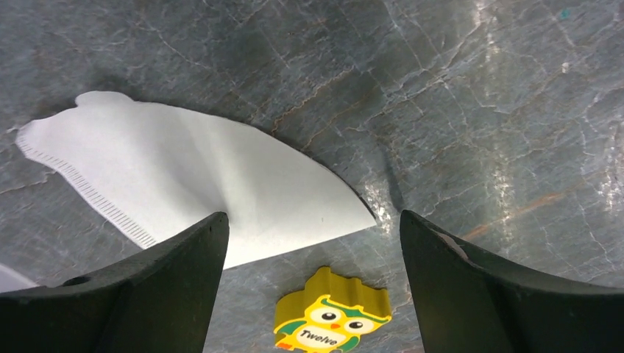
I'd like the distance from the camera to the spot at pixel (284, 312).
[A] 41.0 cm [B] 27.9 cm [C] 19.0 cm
C
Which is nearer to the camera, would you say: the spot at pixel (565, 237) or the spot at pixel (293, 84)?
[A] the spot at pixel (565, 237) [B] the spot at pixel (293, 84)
B
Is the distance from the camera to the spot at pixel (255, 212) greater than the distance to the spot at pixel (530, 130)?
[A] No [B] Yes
B
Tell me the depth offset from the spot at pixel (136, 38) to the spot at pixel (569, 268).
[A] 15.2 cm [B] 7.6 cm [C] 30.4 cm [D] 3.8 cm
B
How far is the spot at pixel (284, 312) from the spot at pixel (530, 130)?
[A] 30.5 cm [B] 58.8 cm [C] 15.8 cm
C
